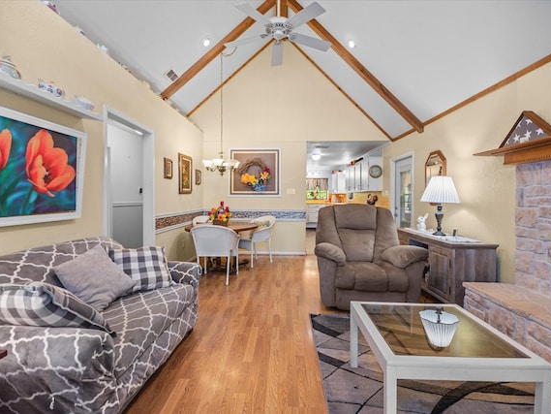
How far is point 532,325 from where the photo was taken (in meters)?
1.97

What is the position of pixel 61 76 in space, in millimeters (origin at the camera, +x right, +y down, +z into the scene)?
(-1675, -1023, 2346)

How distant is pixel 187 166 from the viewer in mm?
5273

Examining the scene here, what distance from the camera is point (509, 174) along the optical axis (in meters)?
2.84

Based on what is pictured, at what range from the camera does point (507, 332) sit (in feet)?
7.16

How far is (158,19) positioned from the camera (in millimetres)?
3309

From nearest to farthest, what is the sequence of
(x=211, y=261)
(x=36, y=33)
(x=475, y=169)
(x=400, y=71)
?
(x=36, y=33) → (x=475, y=169) → (x=400, y=71) → (x=211, y=261)

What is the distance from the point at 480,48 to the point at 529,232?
1763mm

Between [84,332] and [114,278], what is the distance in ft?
2.93

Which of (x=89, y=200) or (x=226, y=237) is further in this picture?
(x=226, y=237)

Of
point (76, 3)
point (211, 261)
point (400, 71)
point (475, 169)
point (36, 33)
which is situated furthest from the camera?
point (211, 261)

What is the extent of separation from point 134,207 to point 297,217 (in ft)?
10.1

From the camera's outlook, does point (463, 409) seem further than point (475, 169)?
No

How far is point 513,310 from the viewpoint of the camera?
6.93 feet

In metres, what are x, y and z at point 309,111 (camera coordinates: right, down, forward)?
(0.69, -1.93, 6.07)

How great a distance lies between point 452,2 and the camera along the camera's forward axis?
2.69 meters

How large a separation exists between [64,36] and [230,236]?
2.64 meters

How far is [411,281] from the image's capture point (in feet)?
9.53

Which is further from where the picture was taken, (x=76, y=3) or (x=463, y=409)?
(x=76, y=3)

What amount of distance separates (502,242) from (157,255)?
326 cm

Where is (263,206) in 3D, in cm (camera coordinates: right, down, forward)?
(-24, -2, 620)

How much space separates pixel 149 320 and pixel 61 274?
0.63m

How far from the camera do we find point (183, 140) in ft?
16.9
